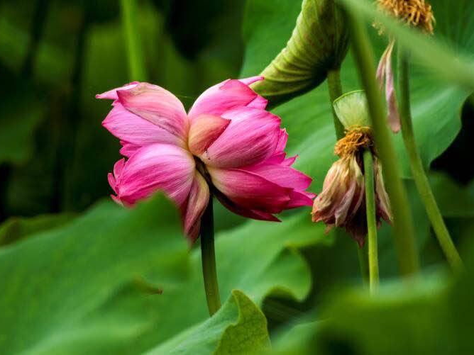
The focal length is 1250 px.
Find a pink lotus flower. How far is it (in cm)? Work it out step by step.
Position in the image: (202, 151)
Opposite edges: (104, 123), (309, 181)
Size in pixels = sqrt((309 - 104)^2 + (181 - 123)^2) = 213 px
Actual size: about 18.9 cm
Distance from the camera = focal length * actual size / size in pixels = 1250 * 18.9 / 213 = 110.9 cm
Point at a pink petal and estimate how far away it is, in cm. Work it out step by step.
Position in the image: (155, 173)
Opposite edges: (110, 182), (194, 166)
Size in pixels = sqrt((194 - 110)^2 + (182 - 166)^2) = 86 px
Actual size: about 7.6 cm
Distance from the camera = focal length * actual size / size in pixels = 1250 * 7.6 / 86 = 110.5 cm
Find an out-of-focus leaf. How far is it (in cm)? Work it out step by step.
Position in the image: (228, 324)
Opposite edges: (147, 353), (265, 319)
Size in pixels = sqrt((265 - 147)^2 + (353 - 319)^2) = 123 px
Actual size: about 11.4 cm
Distance from the camera = focal length * actual size / size in pixels = 1250 * 11.4 / 123 = 115.9 cm
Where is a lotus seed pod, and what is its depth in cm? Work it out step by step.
Position in the image: (353, 109)
Opposite edges: (343, 94), (362, 126)
Size in pixels = sqrt((362 - 343)^2 + (126 - 94)^2) = 37 px
Actual size: about 3.2 cm
Distance from the camera = focal length * actual size / size in pixels = 1250 * 3.2 / 37 = 108.1 cm
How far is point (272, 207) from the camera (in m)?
1.113
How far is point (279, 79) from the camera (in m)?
1.202
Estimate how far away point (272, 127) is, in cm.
110.3
